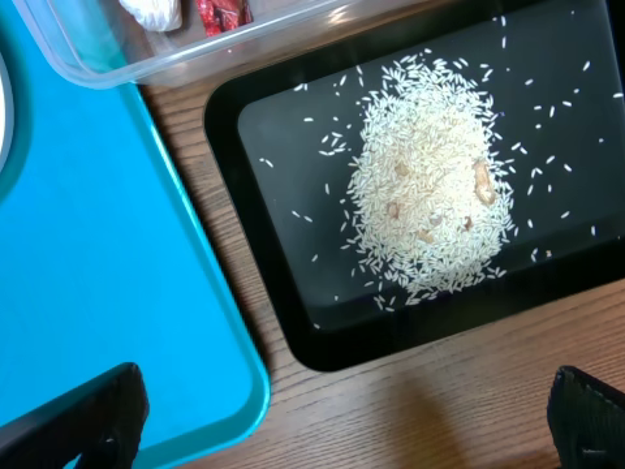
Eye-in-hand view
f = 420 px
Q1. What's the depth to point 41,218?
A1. I'd say 0.297 m.

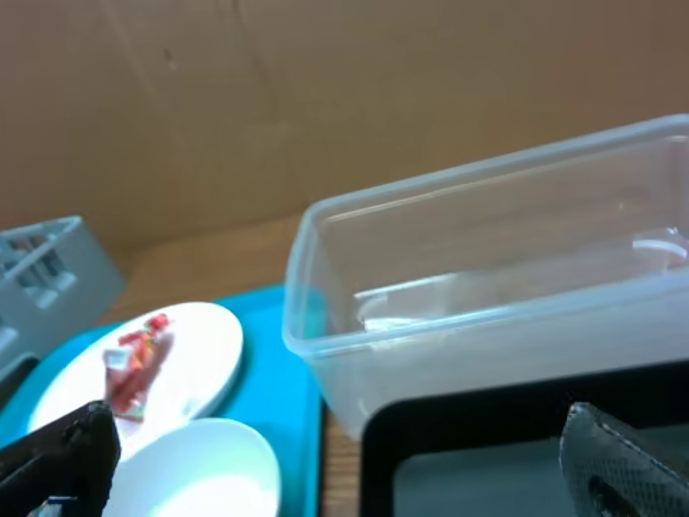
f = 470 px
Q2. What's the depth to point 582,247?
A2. I'd say 0.412 m.

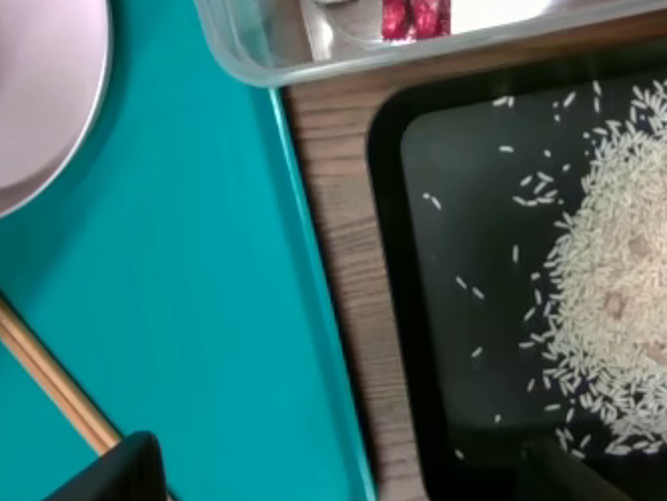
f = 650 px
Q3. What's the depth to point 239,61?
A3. I'd say 0.203 m.

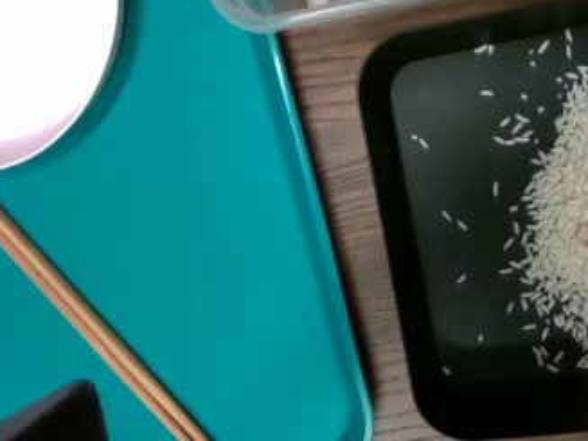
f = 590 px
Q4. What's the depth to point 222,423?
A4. I'd say 0.340 m.

